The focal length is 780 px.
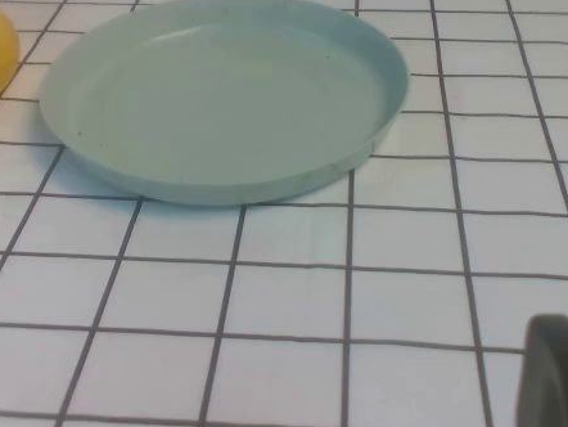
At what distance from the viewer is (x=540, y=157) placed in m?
0.388

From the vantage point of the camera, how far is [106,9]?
52.2 cm

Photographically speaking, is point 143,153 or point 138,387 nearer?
point 138,387

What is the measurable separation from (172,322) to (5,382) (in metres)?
0.065

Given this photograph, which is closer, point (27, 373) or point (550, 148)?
point (27, 373)

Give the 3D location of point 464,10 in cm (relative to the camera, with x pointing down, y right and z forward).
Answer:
(-13.1, 11.7, 51.1)

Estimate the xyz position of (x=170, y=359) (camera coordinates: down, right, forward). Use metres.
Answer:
(0.055, -0.043, 0.295)

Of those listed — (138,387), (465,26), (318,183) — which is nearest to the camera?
(138,387)

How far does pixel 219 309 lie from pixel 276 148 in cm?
10.8

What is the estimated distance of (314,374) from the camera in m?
0.288

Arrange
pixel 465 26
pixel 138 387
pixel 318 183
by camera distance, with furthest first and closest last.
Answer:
pixel 465 26 > pixel 318 183 > pixel 138 387

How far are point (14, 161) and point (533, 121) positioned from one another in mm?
268

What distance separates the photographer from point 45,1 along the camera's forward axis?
20.95 inches

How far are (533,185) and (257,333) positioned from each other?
0.158 m

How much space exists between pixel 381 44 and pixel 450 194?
11.8cm

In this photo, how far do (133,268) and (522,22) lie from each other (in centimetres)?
30.6

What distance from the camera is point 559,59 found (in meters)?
0.461

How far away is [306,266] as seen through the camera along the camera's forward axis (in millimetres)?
331

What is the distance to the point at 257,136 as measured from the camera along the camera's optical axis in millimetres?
399

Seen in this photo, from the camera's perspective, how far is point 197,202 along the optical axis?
0.352 m

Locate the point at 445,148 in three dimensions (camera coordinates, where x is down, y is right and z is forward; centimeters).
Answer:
(-3.3, 8.2, 39.5)

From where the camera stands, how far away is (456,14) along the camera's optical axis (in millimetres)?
506
